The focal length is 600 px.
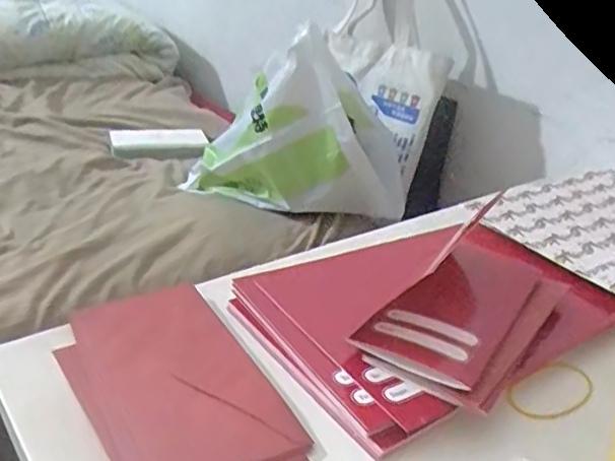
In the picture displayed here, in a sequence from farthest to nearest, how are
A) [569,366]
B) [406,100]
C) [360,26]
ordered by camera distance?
[360,26] → [406,100] → [569,366]

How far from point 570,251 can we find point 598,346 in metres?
0.114

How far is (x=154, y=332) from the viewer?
0.420 m

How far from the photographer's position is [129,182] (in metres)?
0.943

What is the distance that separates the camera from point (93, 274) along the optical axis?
68.9cm

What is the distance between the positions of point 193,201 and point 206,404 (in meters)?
0.551

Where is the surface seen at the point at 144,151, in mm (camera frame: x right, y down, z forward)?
(-288, -139, 1068)

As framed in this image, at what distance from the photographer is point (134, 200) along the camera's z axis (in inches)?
34.78

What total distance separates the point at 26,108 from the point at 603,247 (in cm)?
104.6

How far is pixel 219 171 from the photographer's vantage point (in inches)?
35.03

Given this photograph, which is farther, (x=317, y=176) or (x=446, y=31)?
(x=446, y=31)

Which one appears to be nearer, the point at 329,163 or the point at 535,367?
the point at 535,367

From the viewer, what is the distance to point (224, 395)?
0.370 metres

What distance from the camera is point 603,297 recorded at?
49.0 centimetres

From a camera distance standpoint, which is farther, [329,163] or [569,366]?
[329,163]

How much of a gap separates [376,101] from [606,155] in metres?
0.336

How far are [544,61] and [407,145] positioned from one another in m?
0.230

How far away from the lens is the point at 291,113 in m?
0.796

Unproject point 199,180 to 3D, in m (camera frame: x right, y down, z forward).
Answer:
(-0.165, -0.076, 0.919)

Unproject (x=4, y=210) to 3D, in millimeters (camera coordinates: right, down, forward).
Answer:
(-419, -27, 834)

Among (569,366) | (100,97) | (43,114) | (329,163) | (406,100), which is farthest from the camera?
(100,97)

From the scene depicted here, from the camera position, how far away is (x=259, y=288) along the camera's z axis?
0.453 m

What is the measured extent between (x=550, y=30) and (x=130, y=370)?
76.5 centimetres
